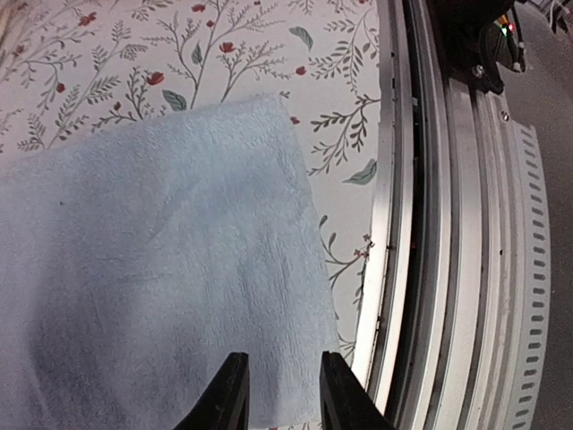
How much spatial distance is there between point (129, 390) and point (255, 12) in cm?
27.6

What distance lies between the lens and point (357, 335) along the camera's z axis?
15.8cm

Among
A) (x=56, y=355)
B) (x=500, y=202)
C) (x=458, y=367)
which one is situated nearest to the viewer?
(x=56, y=355)

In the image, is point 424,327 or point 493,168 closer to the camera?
point 424,327

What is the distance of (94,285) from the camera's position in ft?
0.477

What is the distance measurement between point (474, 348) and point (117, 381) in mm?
219

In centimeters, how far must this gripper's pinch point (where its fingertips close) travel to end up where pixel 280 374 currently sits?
6.2

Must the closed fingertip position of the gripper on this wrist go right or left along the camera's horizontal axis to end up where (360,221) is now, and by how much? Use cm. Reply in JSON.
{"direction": "right", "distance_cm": 4.5}

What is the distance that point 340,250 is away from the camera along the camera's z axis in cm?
16.9

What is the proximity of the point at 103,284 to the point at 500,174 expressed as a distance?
0.933 feet

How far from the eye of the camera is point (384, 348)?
16.1 cm

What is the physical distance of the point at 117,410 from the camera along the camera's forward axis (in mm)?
124

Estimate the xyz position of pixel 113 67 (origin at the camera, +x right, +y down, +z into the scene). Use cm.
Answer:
(-12.5, -10.5, 18.3)

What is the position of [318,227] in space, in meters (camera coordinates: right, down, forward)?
(0.020, 0.009, 0.171)

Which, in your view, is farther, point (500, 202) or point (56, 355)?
point (500, 202)

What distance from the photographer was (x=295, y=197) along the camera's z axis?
0.570 feet

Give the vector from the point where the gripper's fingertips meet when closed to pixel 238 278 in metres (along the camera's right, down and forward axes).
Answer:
(-0.024, -0.016, 0.065)

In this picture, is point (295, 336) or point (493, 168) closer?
point (295, 336)

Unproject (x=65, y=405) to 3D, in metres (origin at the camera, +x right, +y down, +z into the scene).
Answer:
(-0.122, 0.109, 0.116)

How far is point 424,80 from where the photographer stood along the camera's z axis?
221mm

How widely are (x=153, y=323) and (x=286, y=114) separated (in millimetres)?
147

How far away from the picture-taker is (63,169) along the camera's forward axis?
0.524 feet

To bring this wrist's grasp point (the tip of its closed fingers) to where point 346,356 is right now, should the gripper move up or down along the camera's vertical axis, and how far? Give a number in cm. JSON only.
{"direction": "down", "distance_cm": 2.9}

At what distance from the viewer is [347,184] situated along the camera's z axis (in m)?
0.180

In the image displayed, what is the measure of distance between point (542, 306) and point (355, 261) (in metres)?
0.172

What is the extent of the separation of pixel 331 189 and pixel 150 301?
120 mm

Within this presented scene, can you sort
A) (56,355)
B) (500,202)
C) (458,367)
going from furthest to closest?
(500,202)
(458,367)
(56,355)
